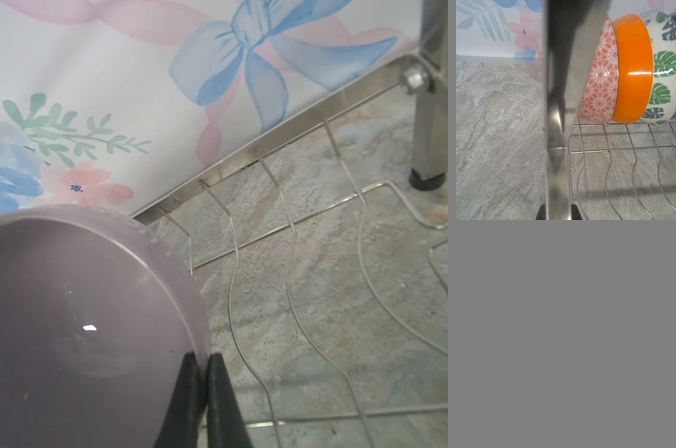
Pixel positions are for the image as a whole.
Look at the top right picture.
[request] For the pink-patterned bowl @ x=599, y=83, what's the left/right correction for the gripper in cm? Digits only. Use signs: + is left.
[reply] -3.7
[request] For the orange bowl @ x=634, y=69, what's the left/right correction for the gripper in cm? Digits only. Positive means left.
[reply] -6.7
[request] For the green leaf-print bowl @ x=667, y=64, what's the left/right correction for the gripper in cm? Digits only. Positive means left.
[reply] -9.7
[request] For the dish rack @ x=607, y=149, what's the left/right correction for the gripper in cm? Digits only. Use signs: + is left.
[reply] -7.7
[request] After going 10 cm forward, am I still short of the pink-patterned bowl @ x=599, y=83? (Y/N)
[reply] N
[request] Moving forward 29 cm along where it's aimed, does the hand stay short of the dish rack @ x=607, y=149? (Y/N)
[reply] N
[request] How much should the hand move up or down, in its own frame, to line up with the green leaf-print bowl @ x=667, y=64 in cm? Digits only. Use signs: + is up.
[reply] 7.5
